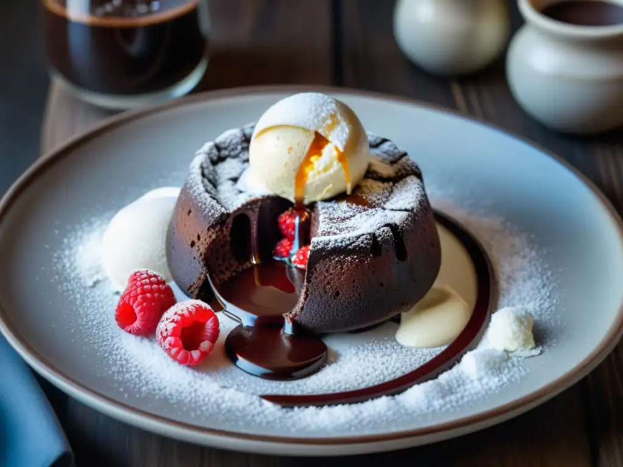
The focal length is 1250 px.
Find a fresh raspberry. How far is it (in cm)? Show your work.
Location: (188, 332)
Edge pixels: (171, 357), (206, 303)
Apparent size = sqrt((206 - 171)^2 + (357 - 303)^2) = 64 px
Physical size ≈ 1.8 cm
Distance from the camera = focal length * physical size / apparent size = 1250 * 1.8 / 64 = 35.2 cm
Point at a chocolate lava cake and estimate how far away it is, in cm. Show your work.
Location: (342, 232)
Edge pixels: (174, 215), (440, 256)
Apparent size = sqrt((440 - 174)^2 + (256 - 215)^2) = 269 px
Physical size ≈ 8.3 cm
Distance from the camera = focal length * physical size / apparent size = 1250 * 8.3 / 269 = 38.6 cm
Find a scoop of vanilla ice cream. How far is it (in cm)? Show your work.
Location: (296, 141)
Edge pixels: (249, 149), (367, 145)
Apparent size = sqrt((367 - 249)^2 + (149 - 145)^2) = 118 px
Physical size ≈ 3.6 cm
Distance from the camera = focal length * physical size / apparent size = 1250 * 3.6 / 118 = 38.1 cm
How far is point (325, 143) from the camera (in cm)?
37.8
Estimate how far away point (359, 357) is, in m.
0.367
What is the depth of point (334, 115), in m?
0.378
